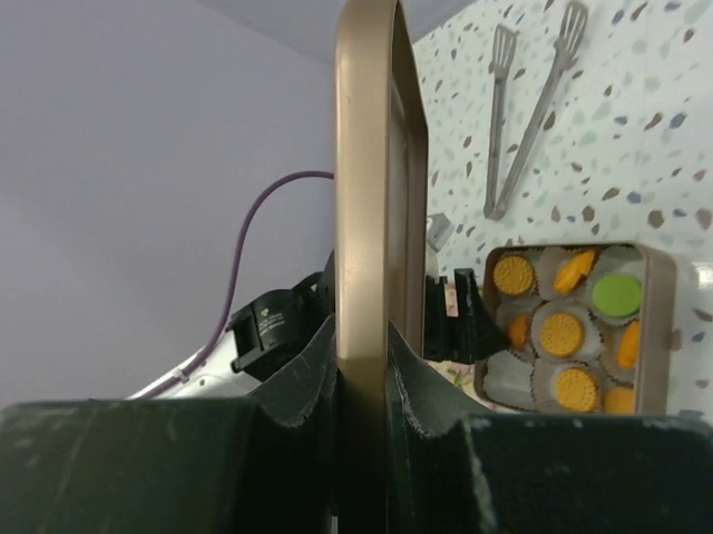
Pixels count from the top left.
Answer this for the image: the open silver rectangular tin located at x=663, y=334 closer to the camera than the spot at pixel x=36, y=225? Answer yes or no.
yes
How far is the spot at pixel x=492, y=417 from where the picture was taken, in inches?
It's 1.3 in away.
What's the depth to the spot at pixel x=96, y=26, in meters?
About 0.741 m.
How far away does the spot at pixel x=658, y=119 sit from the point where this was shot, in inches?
Roughly 17.4 in from the viewpoint.
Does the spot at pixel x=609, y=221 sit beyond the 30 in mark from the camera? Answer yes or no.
no
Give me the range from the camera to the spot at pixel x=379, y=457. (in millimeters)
It's roughly 91 mm from the lens.
